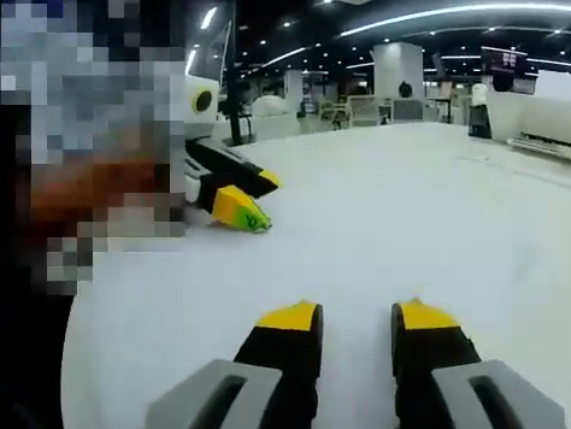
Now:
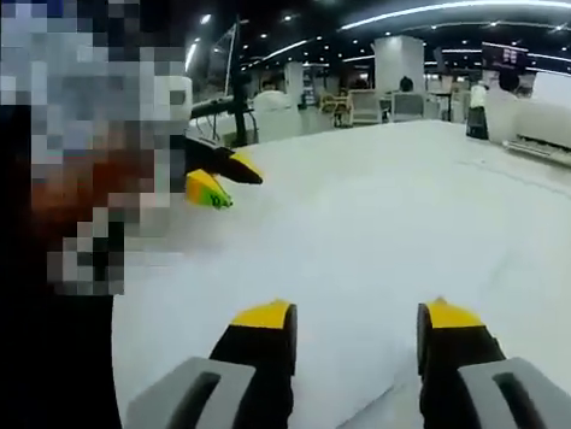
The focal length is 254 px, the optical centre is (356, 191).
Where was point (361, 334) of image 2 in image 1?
[351, 353]
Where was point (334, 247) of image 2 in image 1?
[322, 245]
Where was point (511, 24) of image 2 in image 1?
[510, 29]
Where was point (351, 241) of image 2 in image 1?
[343, 238]
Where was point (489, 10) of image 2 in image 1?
[488, 14]
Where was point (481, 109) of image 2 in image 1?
[483, 107]
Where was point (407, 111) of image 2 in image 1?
[407, 117]
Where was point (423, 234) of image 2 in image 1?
[428, 230]
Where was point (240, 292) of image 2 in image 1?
[207, 295]
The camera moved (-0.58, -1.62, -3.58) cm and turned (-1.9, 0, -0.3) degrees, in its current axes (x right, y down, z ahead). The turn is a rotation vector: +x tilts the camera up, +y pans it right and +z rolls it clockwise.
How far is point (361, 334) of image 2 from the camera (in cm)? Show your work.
Match in image 1: (351, 353)
Lens distortion: too large to triangulate
Depth ~ 13.7 cm
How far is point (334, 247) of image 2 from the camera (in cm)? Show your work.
Match in image 1: (322, 245)
Lens distortion: small
Corrected for the turn = (322, 245) rotated by (1.9, 0, 0.3) degrees = (322, 236)
Parallax in x = 322 - 334 = -12 px
Pixels from centre = 322 - 356 = -34 px
Depth = (focal length * move right - pixels from centre * move ahead) / parallax = (254 * (-0.58) - (-34) * (-3.58)) / (-12) = (-147.32 - 121.72) / (-12) = -269.04 / (-12) = 22.4 cm
